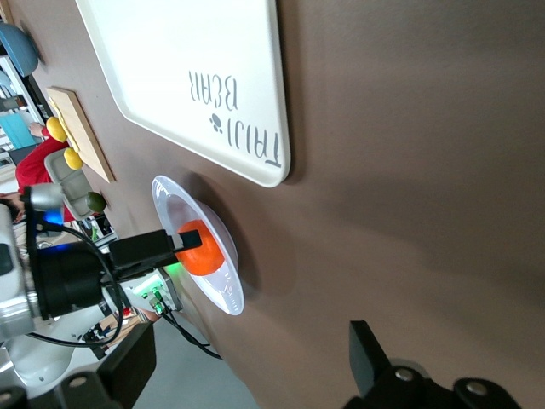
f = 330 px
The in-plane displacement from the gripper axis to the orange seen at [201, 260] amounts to 3.1 inches left and 1.5 inches down.
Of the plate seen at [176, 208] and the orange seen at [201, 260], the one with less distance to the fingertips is the orange.
